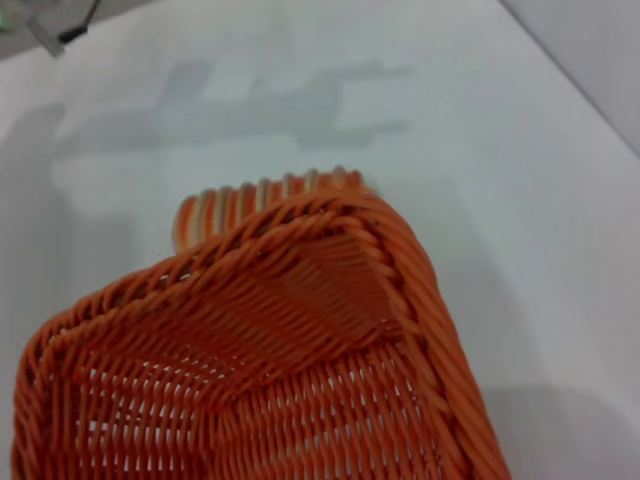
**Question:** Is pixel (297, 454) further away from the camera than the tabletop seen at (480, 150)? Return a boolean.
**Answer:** false

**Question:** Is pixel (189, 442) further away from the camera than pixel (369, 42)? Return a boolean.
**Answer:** false

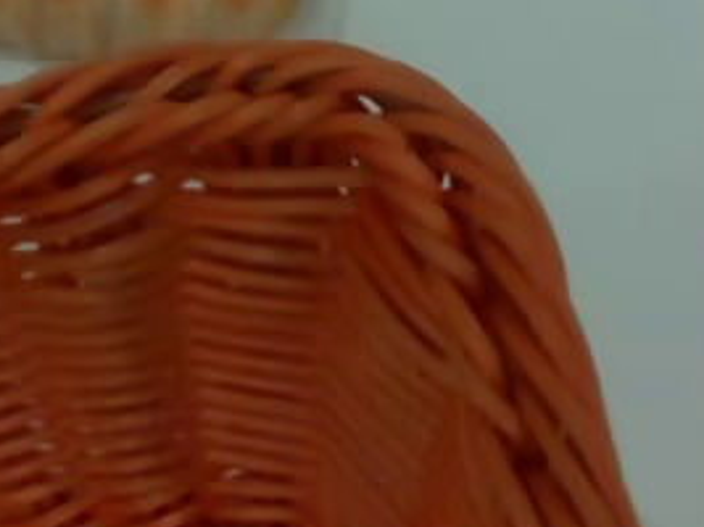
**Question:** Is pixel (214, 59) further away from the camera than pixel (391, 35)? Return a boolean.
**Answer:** false

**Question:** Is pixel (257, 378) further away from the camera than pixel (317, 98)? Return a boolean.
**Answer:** true

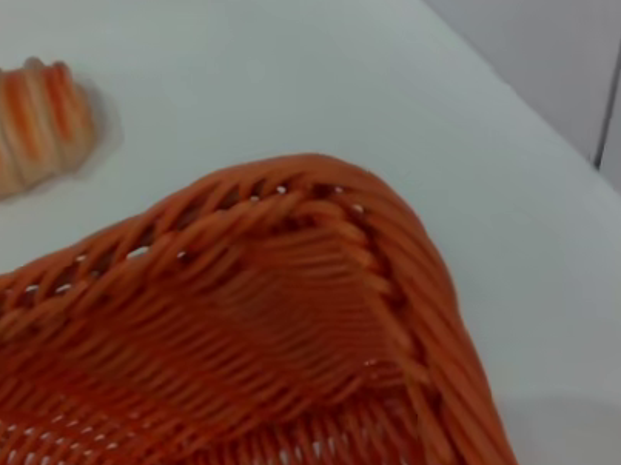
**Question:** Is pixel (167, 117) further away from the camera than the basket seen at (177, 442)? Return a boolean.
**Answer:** true

